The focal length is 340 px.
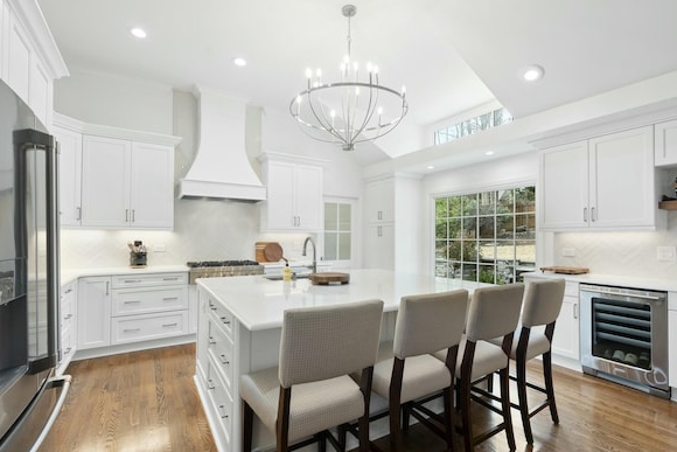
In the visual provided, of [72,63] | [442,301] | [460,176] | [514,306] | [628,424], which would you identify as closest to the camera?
[442,301]

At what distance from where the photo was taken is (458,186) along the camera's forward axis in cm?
515

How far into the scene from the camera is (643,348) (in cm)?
287

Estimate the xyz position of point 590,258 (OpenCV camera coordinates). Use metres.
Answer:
(2.74, 0.36, 3.70)

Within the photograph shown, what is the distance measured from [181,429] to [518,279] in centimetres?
405

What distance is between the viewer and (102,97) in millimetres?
4215

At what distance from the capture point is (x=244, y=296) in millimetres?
2084

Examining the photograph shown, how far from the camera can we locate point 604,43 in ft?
9.46

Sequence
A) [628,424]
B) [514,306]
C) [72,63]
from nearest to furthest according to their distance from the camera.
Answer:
[514,306] < [628,424] < [72,63]

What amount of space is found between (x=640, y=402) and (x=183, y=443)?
3.42m

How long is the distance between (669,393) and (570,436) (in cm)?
128

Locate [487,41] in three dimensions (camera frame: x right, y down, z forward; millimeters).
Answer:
(1383, -1712, 3213)

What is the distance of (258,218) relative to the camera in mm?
5153

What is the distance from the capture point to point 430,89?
4.42 m

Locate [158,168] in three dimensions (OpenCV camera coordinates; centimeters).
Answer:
(-221, -70, 422)

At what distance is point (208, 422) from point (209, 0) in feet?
10.8

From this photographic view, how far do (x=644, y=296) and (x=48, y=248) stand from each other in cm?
400

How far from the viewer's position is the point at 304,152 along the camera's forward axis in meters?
5.63

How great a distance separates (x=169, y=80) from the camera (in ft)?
14.3

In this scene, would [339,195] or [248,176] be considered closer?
[248,176]

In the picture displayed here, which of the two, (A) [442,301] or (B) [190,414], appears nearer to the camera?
(A) [442,301]

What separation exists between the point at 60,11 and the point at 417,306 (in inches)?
154
